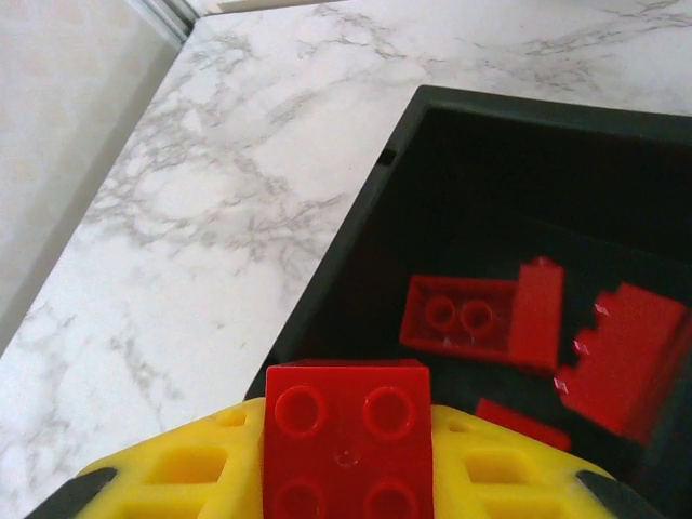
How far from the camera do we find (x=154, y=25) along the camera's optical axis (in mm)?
491

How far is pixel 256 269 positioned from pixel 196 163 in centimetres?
13.7

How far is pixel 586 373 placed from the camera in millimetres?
145

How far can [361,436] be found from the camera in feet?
0.215

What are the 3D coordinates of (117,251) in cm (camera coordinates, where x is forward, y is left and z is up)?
(36.9, 19.9, 1.0)

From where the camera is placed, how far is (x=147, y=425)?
0.277 metres

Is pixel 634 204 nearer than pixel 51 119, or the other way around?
pixel 634 204

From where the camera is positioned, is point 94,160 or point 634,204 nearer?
point 634,204

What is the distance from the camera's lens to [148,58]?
49.6cm

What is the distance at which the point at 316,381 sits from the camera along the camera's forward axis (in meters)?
0.068

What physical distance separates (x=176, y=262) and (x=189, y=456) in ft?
0.917

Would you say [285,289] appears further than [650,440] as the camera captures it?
Yes

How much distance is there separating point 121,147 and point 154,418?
0.347 m

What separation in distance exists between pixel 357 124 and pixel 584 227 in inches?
6.38

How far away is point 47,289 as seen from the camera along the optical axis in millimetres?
400

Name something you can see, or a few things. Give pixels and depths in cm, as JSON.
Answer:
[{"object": "small red studded plastic brick", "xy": [346, 422], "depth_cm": 6.6}, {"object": "black open-top plastic bin", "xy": [357, 216], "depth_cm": 16.0}]

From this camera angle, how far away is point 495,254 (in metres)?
0.209

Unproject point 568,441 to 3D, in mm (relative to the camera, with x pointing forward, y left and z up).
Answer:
(141, -75, -60)
